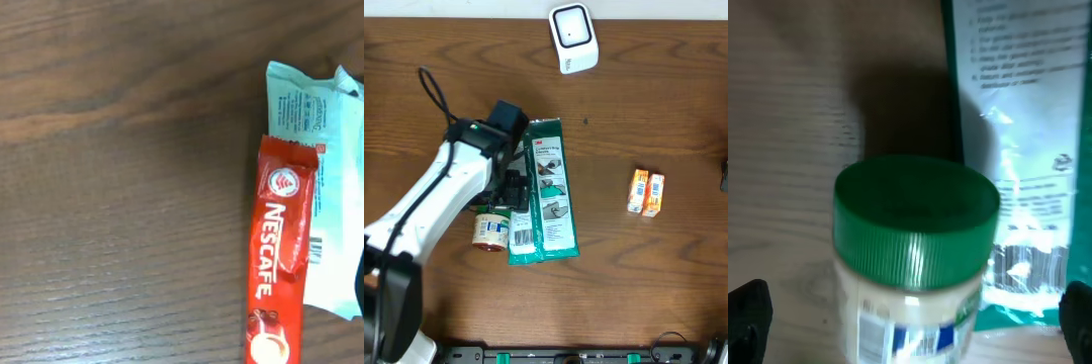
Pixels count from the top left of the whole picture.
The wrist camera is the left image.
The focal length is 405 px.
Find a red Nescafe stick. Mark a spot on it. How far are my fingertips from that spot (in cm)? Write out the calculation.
Where the fingertips would meet: at (144, 286), depth ≈ 9.5 cm
Red Nescafe stick: at (280, 252), depth ≈ 19.8 cm
Forward = object depth - fingertip depth = 19.8 - 9.5 = 10.3 cm
Right of the fingertips ≈ 6.7 cm
Down from the fingertips ≈ 2.2 cm
Straight-line distance = sqrt(forward^2 + right^2 + down^2) = sqrt(10.3^2 + 6.7^2 + 2.2^2) = 12.5 cm
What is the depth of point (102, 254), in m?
0.236
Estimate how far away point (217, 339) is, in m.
0.217
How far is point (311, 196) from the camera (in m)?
0.195
